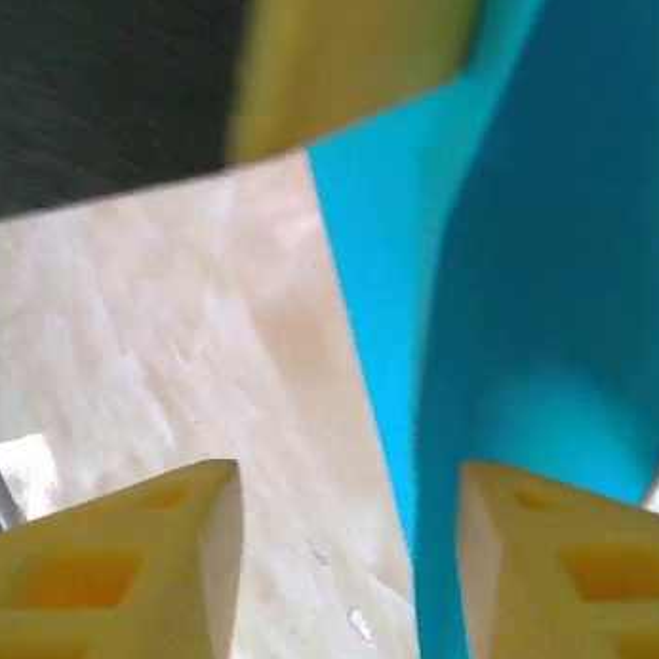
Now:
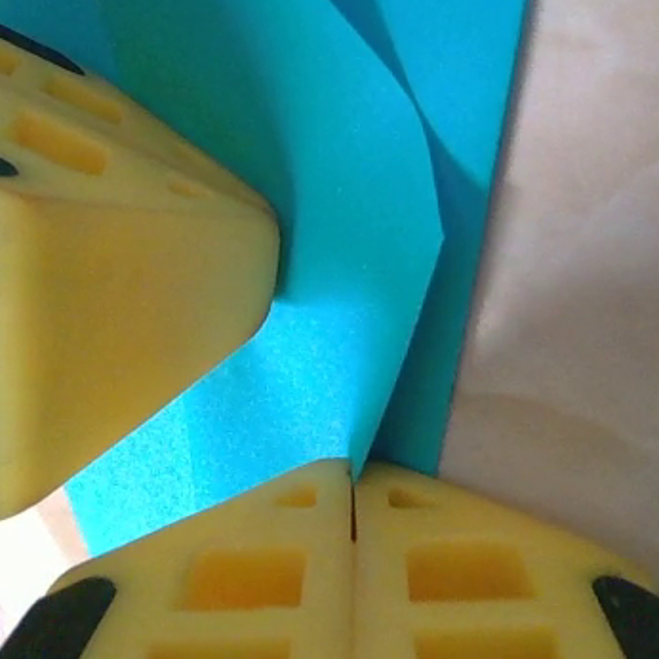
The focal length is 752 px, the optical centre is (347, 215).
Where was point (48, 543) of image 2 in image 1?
[264, 358]
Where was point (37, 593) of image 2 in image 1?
[237, 414]
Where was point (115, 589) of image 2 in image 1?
on the gripper
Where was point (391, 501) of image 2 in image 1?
on the gripper
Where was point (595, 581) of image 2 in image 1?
on the gripper
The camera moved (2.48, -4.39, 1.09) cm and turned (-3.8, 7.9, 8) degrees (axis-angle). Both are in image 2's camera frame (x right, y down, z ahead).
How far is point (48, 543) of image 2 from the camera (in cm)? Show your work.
Match in image 1: (264, 358)
Lens distortion: small
Corrected for the turn = (264, 358) rotated by (3.8, -7.9, -8) degrees = (176, 327)
Parallax in y = 327 - 543 = -216 px
Pixels from centre = 327 - 215 = 112 px
Depth = (focal length · move down - pixels from centre · move ahead) / parallax = (752 · (-4.39) - 112 · 1.09) / (-216) = (-3301.28 - 122.08) / (-216) = -3423.36 / (-216) = 15.8 cm
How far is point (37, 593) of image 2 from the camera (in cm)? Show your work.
Match in image 1: (237, 414)
Lens distortion: small
Corrected for the turn = (237, 414) rotated by (3.8, -7.9, -8) degrees = (157, 387)
Parallax in y = 387 - 593 = -206 px
Pixels from centre = 387 - 215 = 172 px
Depth = (focal length · move down - pixels from centre · move ahead) / parallax = (752 · (-4.39) - 172 · 1.09) / (-206) = (-3301.28 - 187.48) / (-206) = -3488.76 / (-206) = 16.9 cm
